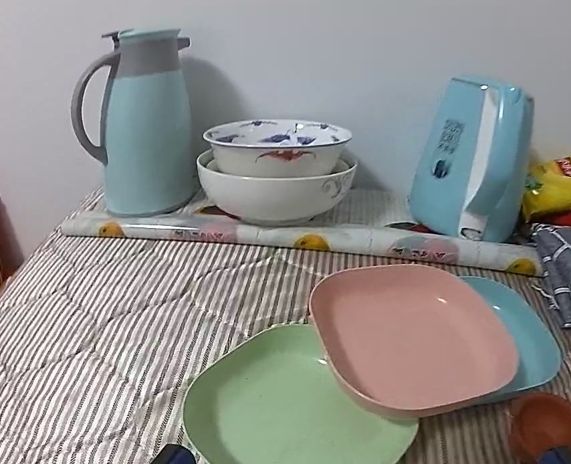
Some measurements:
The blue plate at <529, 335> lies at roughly 31.7 cm from the camera.
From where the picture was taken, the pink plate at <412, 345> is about 28.9 cm away.
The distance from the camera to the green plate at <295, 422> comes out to 26.5 cm.
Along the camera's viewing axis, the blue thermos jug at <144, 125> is 47.7 cm out.
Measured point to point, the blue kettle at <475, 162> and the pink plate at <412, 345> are 24.5 cm apart.
